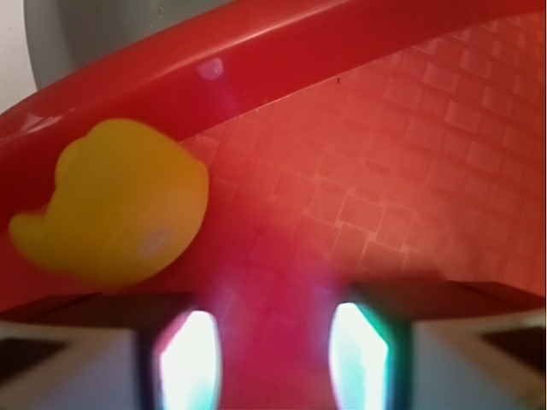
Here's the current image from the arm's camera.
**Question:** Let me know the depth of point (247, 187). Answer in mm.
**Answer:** 81 millimetres.

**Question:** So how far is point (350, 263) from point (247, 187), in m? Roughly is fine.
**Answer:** It comes to 0.04 metres.

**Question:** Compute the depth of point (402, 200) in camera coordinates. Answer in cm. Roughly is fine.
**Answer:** Maybe 8 centimetres.

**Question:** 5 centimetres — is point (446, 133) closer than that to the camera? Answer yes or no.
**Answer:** No.

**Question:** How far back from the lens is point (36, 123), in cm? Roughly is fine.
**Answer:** Point (36, 123) sits about 6 centimetres away.

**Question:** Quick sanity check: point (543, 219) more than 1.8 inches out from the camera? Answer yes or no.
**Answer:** Yes.

